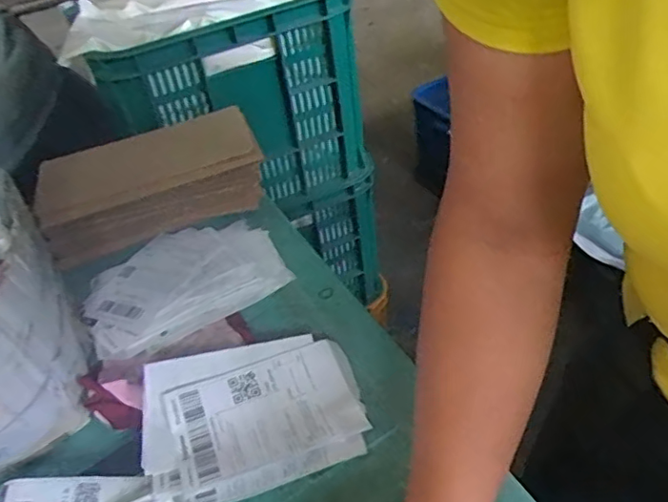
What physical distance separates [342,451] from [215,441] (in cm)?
10.3

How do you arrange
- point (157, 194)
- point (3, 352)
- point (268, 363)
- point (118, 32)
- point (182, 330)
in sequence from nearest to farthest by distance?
point (3, 352) → point (268, 363) → point (182, 330) → point (157, 194) → point (118, 32)

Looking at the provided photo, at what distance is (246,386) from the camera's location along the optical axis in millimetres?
498

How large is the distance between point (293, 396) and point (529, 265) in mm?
250

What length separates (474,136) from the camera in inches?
11.35

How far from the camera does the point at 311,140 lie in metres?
0.871

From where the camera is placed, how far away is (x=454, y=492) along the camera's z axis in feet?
1.079

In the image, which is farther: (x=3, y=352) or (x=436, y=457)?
(x=3, y=352)

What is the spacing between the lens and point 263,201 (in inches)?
27.05

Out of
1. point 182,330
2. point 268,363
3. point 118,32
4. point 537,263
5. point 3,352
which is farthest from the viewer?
point 118,32

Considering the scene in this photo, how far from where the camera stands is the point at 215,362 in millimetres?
511

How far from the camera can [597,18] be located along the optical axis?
7.27 inches

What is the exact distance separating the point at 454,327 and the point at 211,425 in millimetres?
242

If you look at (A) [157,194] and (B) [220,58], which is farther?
(B) [220,58]

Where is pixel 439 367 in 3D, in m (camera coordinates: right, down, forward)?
(0.063, 0.070, 0.342)

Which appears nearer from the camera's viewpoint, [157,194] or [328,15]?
[157,194]

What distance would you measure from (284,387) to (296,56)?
48.1cm

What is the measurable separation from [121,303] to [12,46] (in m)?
0.544

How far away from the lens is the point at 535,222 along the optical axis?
310mm

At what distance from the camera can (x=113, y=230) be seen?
66.5 cm

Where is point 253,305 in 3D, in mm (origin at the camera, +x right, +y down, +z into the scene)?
(-84, 57, 591)

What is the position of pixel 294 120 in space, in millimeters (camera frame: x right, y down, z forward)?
(-58, -192, 841)

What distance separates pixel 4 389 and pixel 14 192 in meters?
0.197
